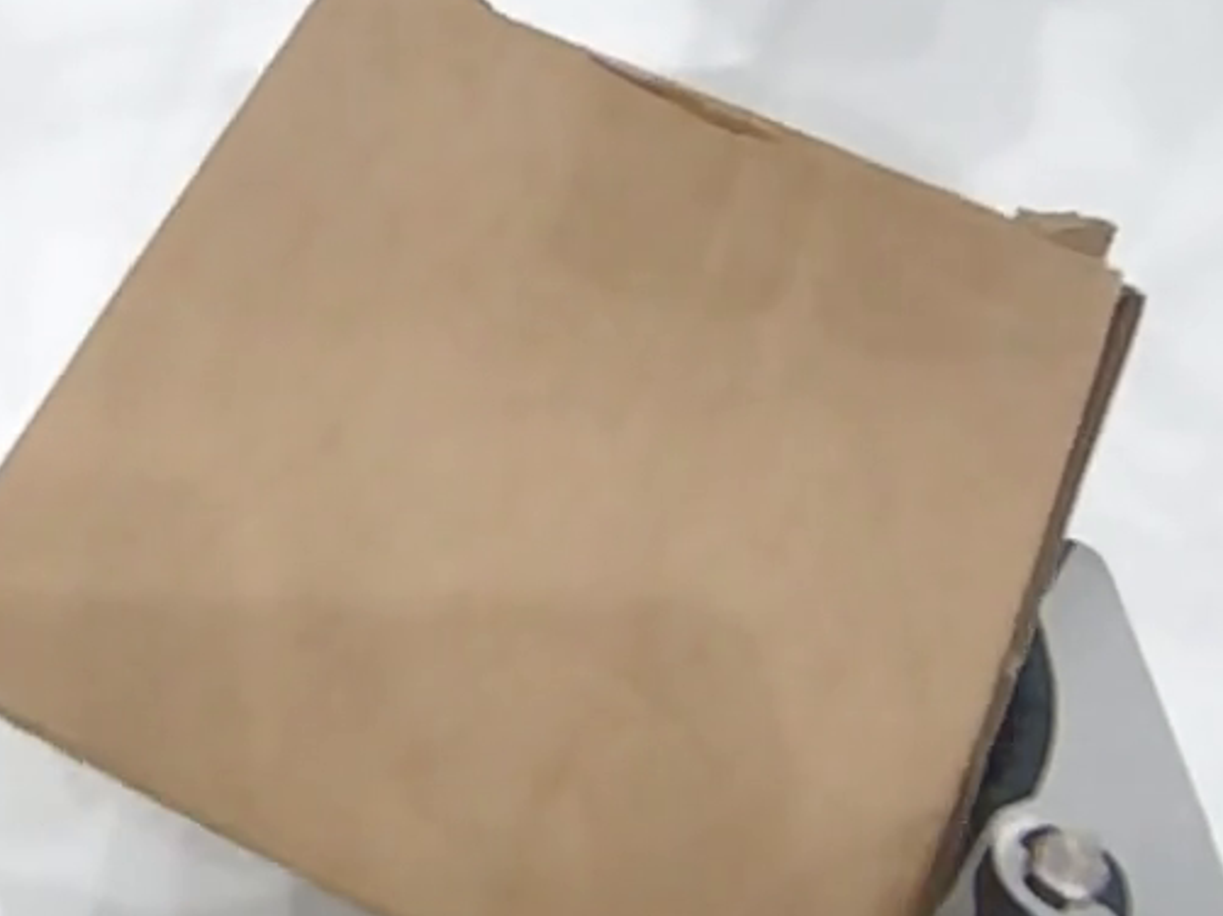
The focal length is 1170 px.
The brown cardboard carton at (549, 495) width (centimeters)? 8.2 centimetres.
